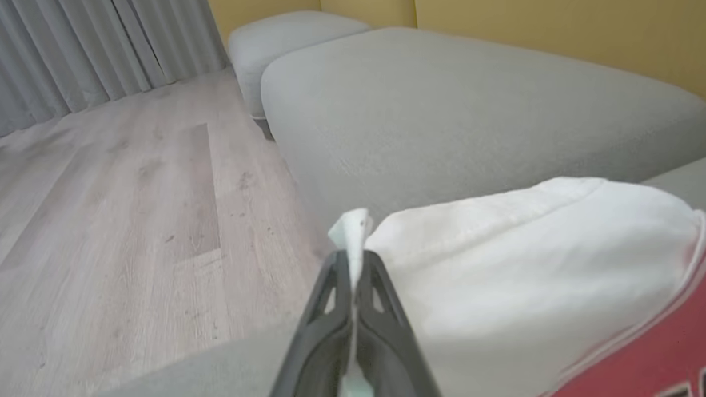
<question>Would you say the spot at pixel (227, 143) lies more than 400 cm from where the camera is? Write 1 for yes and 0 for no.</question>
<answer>0</answer>
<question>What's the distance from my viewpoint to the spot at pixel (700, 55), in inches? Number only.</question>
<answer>23.8</answer>
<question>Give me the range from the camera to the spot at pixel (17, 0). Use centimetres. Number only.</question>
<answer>263.3</answer>
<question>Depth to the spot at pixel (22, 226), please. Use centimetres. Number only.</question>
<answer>143.9</answer>
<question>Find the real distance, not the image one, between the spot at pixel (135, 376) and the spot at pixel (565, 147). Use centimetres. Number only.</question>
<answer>85.2</answer>
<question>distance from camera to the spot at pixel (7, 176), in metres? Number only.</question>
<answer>1.979</answer>
